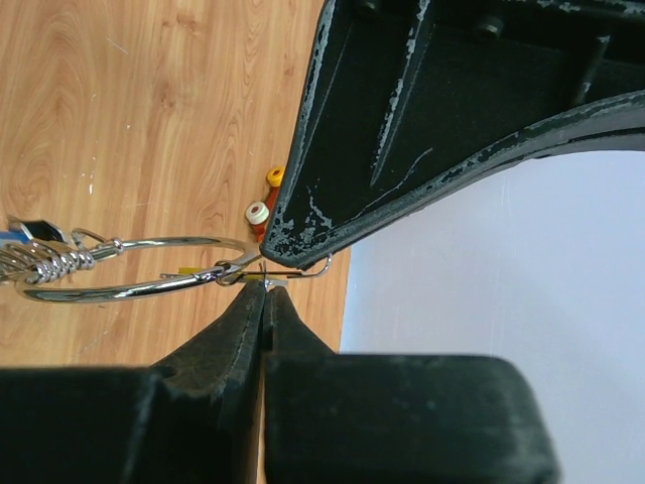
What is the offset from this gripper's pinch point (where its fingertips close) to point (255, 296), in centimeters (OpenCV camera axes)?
(-0.1, -0.1, -1.8)

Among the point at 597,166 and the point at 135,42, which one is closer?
the point at 135,42

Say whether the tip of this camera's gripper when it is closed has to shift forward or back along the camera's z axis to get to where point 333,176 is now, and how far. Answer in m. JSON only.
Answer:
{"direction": "back", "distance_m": 0.029}

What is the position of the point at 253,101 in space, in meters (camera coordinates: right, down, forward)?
(-0.087, -0.176, 0.535)

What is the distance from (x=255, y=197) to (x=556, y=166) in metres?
0.442

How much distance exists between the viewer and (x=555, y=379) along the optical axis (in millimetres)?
617

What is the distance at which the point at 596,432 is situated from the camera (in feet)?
1.929

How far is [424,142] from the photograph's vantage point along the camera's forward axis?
0.371 ft

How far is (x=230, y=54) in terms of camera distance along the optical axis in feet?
1.628

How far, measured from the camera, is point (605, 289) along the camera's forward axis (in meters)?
0.607

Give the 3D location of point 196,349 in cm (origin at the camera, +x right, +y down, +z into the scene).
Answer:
(-2.7, 2.2, 8.8)

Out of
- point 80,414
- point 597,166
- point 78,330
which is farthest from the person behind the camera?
point 597,166

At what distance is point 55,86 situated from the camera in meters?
0.327

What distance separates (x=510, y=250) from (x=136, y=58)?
1.848 ft

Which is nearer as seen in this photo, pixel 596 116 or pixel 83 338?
pixel 596 116

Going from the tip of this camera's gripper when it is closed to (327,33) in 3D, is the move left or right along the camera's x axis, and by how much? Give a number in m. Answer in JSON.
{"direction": "right", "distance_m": 0.021}

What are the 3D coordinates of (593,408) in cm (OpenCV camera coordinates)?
(35.0, 21.7, 59.4)

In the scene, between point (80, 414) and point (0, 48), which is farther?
point (0, 48)

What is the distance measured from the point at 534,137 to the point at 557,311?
1.991ft

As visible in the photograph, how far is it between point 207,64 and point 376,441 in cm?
50.1

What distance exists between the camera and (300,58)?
61.7 cm

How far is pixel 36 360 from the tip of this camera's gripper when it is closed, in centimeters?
28.4

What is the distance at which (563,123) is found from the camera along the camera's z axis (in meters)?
0.099

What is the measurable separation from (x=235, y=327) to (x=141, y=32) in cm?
39.3

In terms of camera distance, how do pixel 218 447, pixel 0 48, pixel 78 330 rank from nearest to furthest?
pixel 218 447, pixel 0 48, pixel 78 330

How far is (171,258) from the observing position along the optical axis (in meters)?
0.436

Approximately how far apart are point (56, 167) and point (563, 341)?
0.646 m
